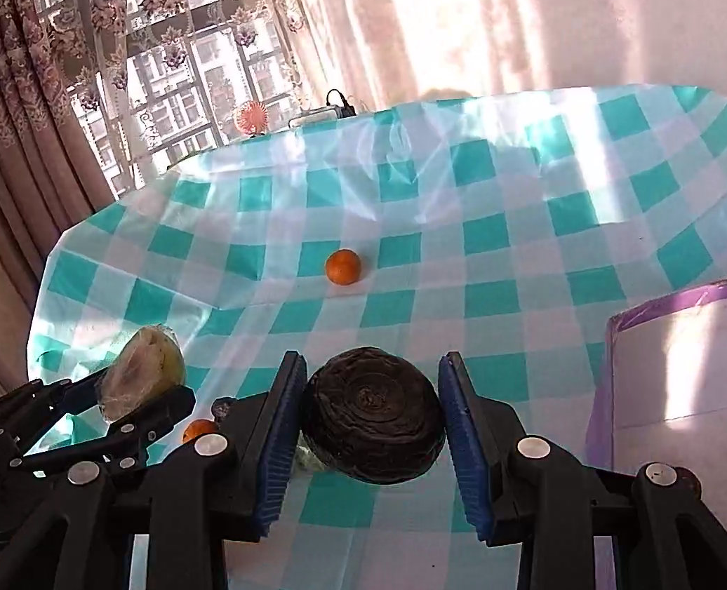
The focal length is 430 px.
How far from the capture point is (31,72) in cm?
68.7

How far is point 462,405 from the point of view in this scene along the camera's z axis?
0.319ft

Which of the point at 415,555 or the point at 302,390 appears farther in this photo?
the point at 415,555

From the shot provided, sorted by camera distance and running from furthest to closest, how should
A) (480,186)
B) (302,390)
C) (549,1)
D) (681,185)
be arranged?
(549,1) → (480,186) → (681,185) → (302,390)

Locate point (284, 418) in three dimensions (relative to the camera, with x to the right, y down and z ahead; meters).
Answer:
(-0.018, 0.028, 0.095)

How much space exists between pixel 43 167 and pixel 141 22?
538 millimetres

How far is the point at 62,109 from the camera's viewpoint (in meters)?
0.772

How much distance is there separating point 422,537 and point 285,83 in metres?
1.431

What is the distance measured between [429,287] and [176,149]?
113.7cm

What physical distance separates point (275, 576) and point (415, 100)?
1059 mm

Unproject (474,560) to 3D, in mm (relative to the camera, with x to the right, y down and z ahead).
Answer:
(69, 172, 233)

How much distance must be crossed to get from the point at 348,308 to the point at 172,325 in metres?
0.238

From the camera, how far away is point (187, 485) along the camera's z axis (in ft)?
0.223

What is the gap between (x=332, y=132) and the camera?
1.933ft

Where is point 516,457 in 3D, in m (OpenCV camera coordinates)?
(0.029, 0.032, 0.076)

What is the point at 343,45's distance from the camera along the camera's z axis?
103.9 cm

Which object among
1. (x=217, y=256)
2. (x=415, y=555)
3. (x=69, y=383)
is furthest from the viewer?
(x=217, y=256)

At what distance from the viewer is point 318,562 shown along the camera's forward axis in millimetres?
260

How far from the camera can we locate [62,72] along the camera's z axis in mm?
833

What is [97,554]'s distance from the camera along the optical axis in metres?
0.052

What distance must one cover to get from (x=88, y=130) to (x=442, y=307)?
3.565 feet

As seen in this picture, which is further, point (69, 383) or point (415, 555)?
point (415, 555)
